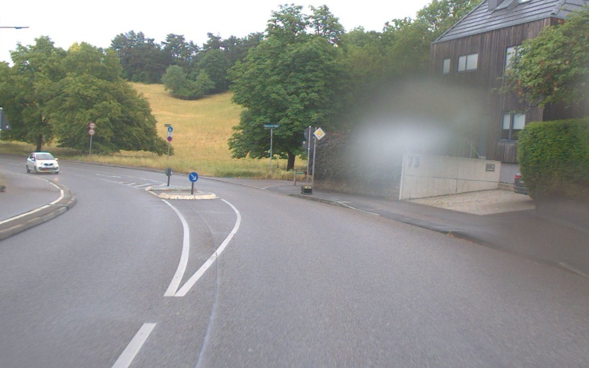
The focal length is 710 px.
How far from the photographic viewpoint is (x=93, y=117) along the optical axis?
7698 cm

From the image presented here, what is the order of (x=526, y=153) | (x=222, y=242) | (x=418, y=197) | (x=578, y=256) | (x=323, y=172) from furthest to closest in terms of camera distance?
(x=323, y=172) > (x=418, y=197) > (x=526, y=153) > (x=222, y=242) > (x=578, y=256)

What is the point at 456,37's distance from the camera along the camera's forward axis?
120 ft

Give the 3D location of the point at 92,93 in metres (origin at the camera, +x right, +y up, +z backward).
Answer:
(-21.16, 9.05, -76.21)

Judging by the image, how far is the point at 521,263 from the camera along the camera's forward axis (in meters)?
12.0

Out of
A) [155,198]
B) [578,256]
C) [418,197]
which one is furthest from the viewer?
[155,198]

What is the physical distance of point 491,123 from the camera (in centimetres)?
3316

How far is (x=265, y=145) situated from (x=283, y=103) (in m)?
4.80

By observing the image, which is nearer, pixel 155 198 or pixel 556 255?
pixel 556 255

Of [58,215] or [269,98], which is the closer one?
[58,215]

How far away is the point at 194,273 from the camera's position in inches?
420

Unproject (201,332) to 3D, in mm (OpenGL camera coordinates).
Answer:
(-876, -1347, -6868)

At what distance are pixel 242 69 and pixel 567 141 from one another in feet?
147

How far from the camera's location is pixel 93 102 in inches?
3055

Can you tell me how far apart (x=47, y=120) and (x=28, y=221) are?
6448 centimetres

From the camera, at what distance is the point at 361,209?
2543 cm

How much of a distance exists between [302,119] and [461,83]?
20042mm

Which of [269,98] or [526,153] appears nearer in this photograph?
[526,153]

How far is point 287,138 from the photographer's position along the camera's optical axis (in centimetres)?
5573

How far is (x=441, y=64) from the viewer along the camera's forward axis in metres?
38.0

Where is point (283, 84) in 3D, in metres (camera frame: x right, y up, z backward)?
(-0.91, 7.98, -59.92)

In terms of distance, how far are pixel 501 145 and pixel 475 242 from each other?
59.9ft

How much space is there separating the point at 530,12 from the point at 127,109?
55.3 m
